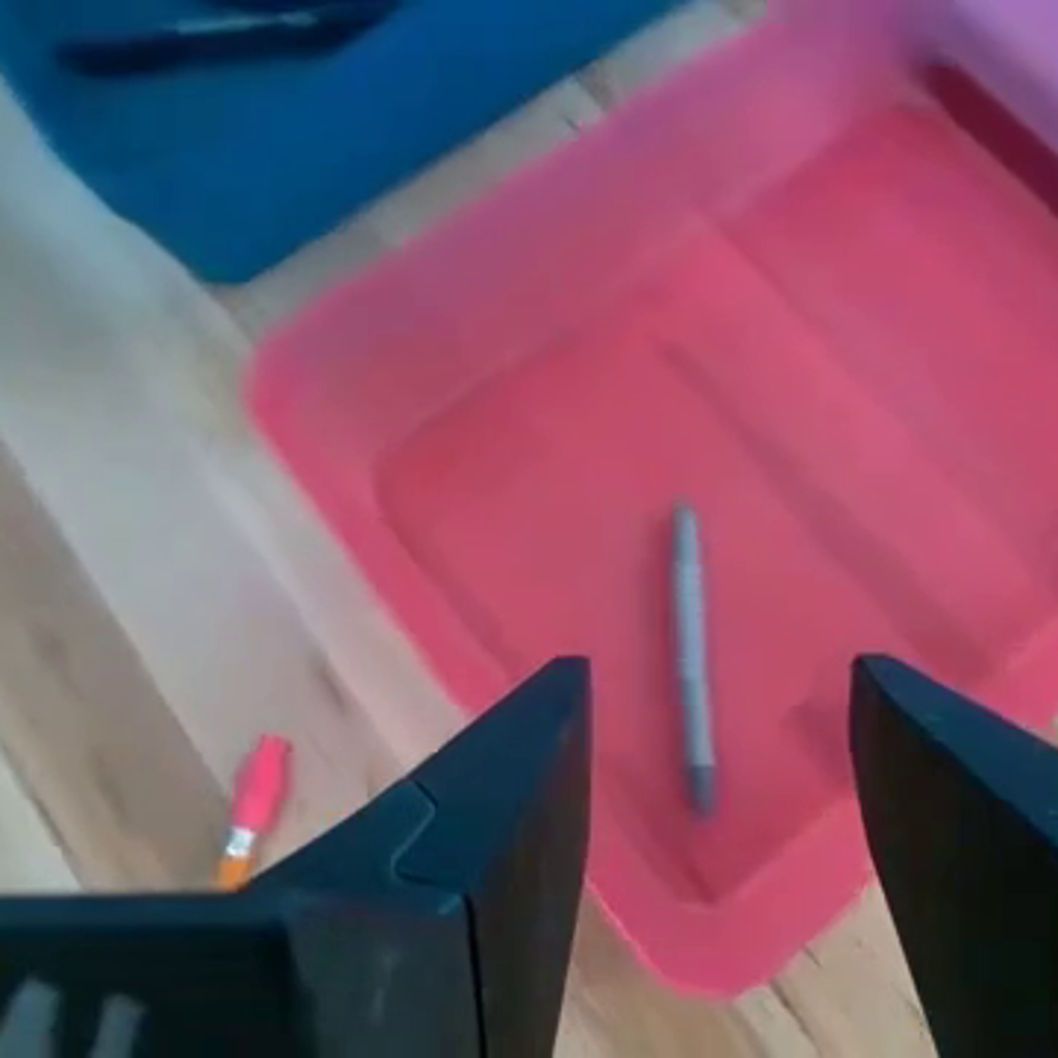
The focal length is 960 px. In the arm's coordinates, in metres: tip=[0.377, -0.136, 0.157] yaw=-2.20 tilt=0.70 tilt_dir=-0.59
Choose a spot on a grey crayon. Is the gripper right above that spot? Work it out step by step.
Grey crayon: pixel (689, 683)
Where the gripper would land: (705, 797)
Gap right in the image ≈ -0.004 m
Gap up in the image ≈ 0.031 m
Image right, in the arm's axes = (cos(yaw), sin(yaw)) = (cos(-2.20), sin(-2.20)) = (-0.589, -0.808)
Image up, in the arm's axes = (-sin(yaw), cos(yaw)) = (0.808, -0.589)
Move = gap right × image right + gap up × image up = -0.004 × (-0.589, -0.808) + 0.031 × (0.808, -0.589) = (0.027, -0.015) m
Goal = tip + move = (0.377, -0.136) + (0.027, -0.015) = (0.404, -0.151) m
Length of the move = √(0.027² + (-0.015)²) = 0.031 m
Lined up (within 0.02 m)? 0.031 ≥ 0.02, so no
